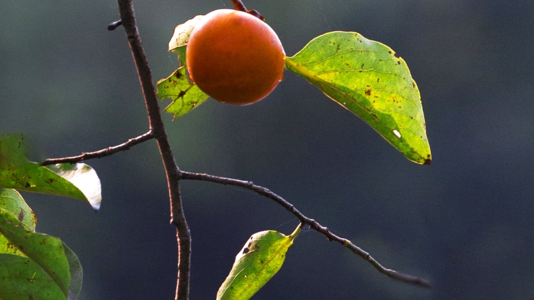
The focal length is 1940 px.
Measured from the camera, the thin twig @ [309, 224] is 86 cm away.
